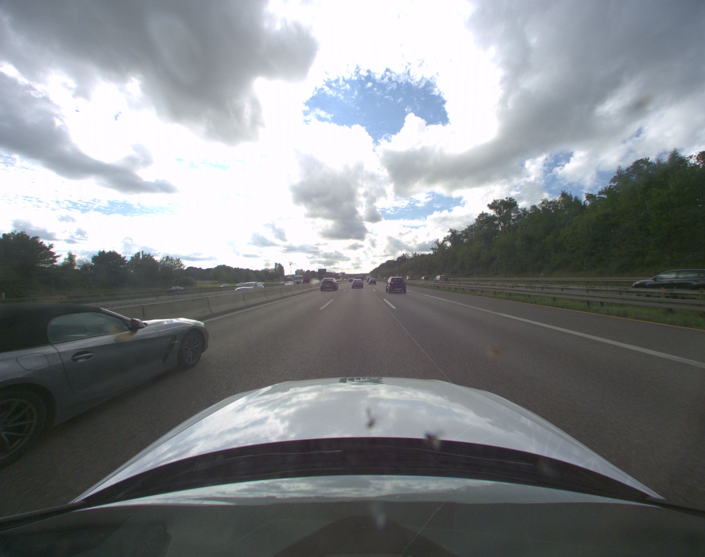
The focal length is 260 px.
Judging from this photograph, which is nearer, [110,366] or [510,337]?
[110,366]

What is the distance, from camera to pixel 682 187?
23195 mm

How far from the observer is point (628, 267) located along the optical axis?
2559 cm

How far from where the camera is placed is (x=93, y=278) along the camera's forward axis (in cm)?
4850

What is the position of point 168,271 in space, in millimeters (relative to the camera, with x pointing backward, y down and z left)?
(-69391, -1546, 49765)

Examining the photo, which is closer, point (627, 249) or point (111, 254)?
point (627, 249)

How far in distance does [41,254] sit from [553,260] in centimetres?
7653

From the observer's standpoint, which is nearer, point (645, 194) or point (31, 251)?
point (645, 194)

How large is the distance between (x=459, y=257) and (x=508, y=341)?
67725mm

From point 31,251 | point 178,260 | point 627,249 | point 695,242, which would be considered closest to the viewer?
point 695,242

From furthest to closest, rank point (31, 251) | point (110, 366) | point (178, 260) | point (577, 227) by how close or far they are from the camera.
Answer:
point (178, 260), point (31, 251), point (577, 227), point (110, 366)

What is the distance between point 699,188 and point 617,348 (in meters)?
30.6

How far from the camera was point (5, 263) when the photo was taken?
35.8 m

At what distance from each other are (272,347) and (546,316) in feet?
30.9

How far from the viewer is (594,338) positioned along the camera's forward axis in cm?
623

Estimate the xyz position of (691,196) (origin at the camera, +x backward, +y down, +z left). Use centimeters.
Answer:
(-2260, -681, -2865)

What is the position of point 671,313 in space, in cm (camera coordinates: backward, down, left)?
(-827, 115, -984)

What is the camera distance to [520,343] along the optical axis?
5.90 meters

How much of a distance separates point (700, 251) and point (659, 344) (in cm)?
2605

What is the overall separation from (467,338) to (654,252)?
2923cm

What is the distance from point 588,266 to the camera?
97.6ft

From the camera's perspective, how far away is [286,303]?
55.5ft

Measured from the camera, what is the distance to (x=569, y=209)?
3691 cm
